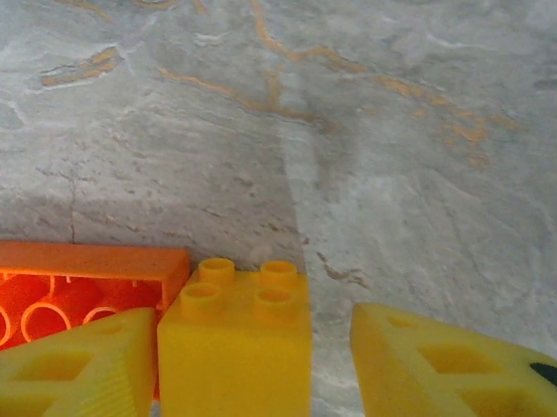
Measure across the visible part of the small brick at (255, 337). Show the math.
Actual span: about 3.1 cm
Edge pixels: (158, 337), (311, 337)
Apparent span = 311 - 158 = 153 px
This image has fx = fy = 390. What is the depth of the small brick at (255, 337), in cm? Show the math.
Depth = focal length * actual span / apparent span = 390 * 3.1 / 153 = 7.9 cm
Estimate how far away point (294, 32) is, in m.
0.099
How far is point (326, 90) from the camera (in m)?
0.100
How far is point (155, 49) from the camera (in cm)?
10.3
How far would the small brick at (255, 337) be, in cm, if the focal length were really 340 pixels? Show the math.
Depth = focal length * actual span / apparent span = 340 * 3.1 / 153 = 6.9 cm
